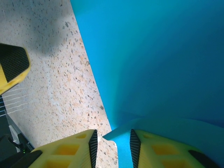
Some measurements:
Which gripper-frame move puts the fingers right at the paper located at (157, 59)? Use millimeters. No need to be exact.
Right 21 mm / up 54 mm / back 2 mm.
